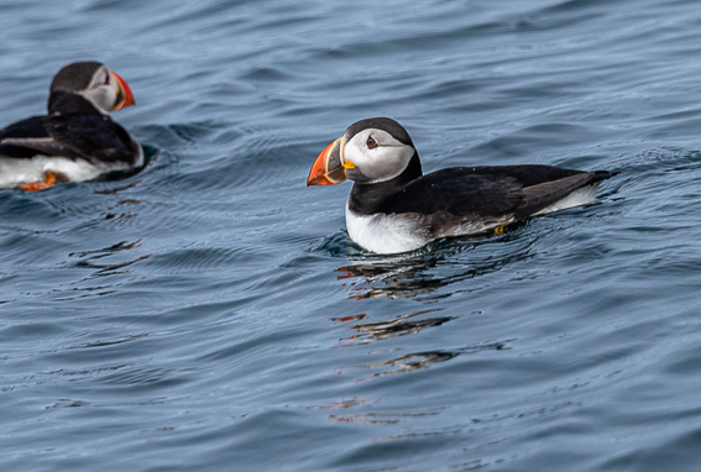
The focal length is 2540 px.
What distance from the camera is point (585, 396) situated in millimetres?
9560

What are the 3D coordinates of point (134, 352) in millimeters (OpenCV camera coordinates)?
(-1077, 582, 12634)

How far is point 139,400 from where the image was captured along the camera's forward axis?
1134 cm

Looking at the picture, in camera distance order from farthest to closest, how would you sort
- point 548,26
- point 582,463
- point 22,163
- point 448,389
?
point 548,26, point 22,163, point 448,389, point 582,463

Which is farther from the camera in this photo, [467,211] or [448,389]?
[467,211]

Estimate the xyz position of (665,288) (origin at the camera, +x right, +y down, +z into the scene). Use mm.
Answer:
(1431, 238, 11541)

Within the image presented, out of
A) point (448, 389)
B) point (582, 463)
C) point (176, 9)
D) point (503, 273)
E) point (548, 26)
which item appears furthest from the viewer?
point (176, 9)

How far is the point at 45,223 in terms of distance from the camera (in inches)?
708

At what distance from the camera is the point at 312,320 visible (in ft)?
42.3

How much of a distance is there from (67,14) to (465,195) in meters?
16.9

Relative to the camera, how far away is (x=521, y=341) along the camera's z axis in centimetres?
1100

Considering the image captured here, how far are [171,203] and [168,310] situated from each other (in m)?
4.67

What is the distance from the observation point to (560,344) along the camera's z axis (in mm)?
10778

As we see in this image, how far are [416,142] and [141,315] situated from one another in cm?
591

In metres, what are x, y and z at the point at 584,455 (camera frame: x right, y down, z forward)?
(0.79, 0.74, 8.58)

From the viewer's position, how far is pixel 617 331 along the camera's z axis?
10.8m

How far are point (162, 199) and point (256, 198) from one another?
0.84 m

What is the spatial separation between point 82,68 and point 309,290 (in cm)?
836

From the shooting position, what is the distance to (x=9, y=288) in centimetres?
1526

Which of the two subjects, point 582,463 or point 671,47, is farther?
point 671,47

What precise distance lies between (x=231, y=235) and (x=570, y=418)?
751 centimetres

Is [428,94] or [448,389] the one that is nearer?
[448,389]

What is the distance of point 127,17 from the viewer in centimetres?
2923
